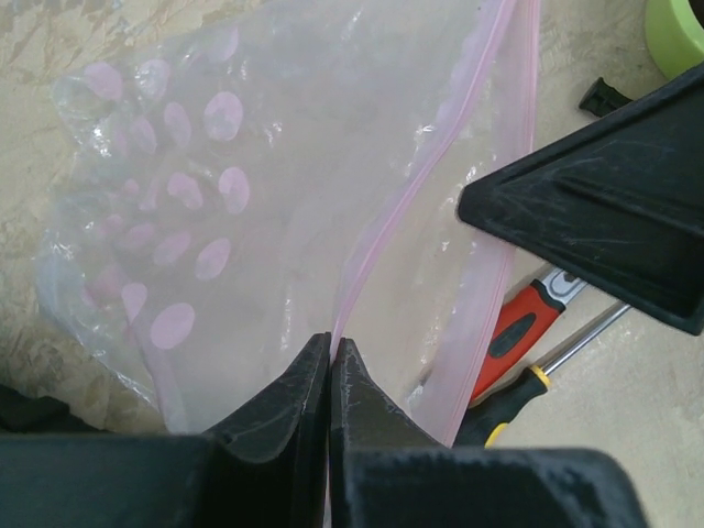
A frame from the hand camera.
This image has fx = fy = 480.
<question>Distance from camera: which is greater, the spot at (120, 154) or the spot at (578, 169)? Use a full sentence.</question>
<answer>Comparing the spot at (578, 169) and the spot at (120, 154), the more distant object is the spot at (120, 154).</answer>
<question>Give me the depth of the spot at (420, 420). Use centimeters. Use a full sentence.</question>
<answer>Looking through the camera, the spot at (420, 420) is about 33.6 cm away.</answer>
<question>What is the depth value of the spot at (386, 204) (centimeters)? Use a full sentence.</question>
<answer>The spot at (386, 204) lies at roughly 34.5 cm from the camera.</answer>
